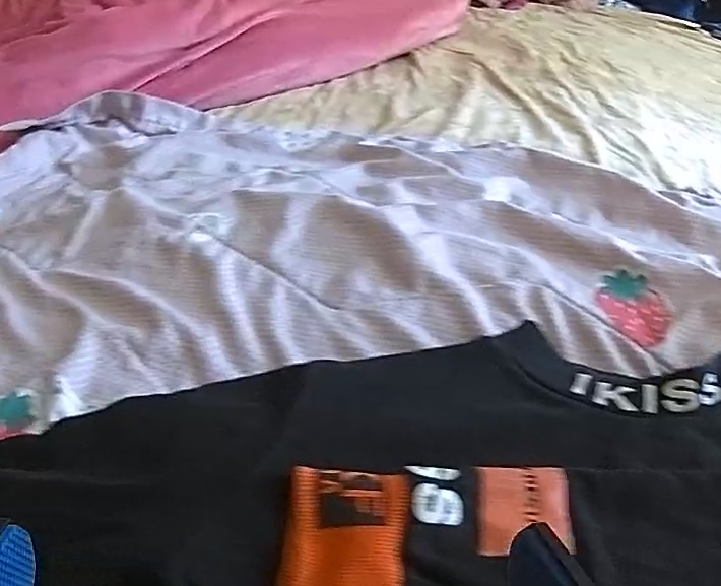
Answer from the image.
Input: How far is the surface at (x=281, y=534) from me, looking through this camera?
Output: 24.8 centimeters
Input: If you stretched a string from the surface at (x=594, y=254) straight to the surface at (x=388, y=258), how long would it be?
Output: 15.0 centimeters
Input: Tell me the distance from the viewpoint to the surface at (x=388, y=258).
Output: 41.1 centimeters
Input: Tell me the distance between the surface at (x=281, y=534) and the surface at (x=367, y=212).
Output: 25.1 centimeters
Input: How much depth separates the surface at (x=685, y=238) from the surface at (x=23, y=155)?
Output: 15.0 centimeters
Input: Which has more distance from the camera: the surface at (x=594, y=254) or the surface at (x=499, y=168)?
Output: The surface at (x=499, y=168)
